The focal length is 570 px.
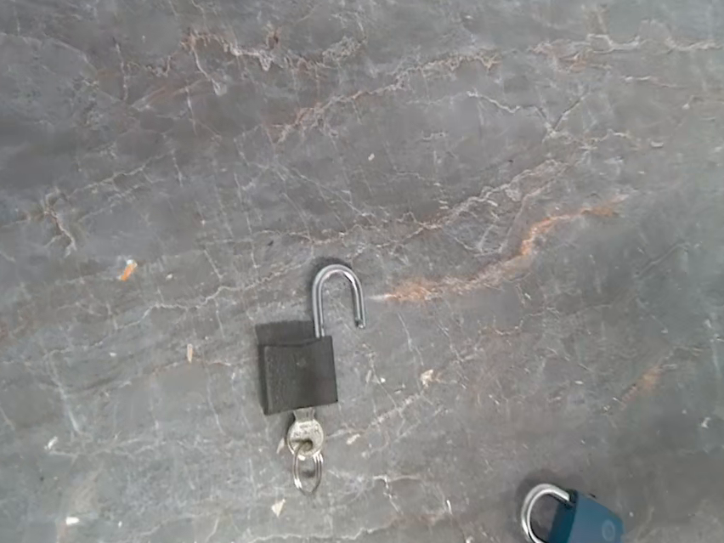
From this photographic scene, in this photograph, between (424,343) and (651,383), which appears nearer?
(424,343)

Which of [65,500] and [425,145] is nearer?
[65,500]

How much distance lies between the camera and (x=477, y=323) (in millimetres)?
295

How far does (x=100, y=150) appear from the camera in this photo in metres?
0.242

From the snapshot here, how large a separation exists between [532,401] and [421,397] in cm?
6.8

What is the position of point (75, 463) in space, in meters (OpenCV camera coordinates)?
(-0.107, 0.068, 0.224)

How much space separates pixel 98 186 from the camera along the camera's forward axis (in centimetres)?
23.9

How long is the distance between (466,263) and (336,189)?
0.077m

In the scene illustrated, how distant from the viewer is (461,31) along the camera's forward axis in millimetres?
315

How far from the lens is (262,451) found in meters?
0.248

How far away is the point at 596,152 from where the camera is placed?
1.119 feet

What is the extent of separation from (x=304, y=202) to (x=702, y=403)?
27.9 cm

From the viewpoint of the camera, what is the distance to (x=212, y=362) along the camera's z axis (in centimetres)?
24.6

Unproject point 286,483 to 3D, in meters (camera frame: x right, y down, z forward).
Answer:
(-0.031, 0.086, 0.250)

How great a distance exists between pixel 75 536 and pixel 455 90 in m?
0.259

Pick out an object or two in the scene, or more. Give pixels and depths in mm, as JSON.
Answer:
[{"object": "black lock", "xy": [296, 371], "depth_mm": 244}, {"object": "key", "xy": [303, 445], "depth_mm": 249}]

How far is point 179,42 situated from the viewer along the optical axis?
0.259 meters

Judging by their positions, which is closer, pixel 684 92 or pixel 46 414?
pixel 46 414
